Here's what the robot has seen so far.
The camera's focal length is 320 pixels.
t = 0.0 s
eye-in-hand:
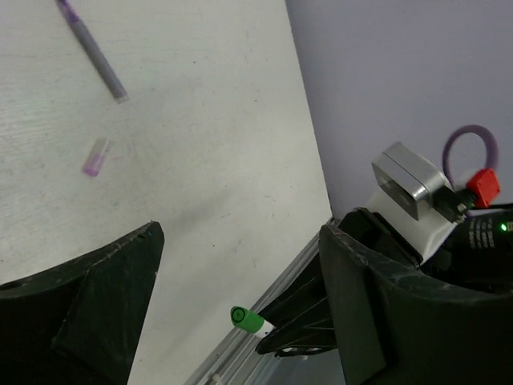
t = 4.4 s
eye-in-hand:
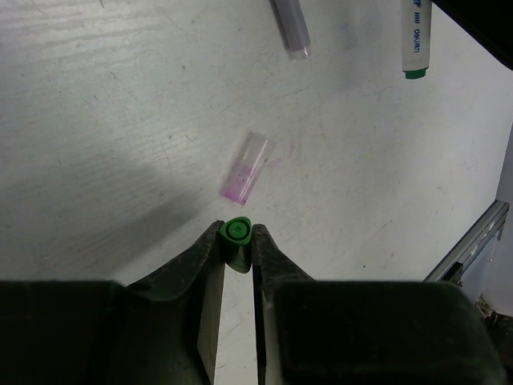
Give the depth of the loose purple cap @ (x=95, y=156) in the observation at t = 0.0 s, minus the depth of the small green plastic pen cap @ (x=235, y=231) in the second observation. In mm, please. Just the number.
184
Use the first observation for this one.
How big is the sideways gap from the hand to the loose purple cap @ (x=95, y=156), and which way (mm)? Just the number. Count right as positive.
-148
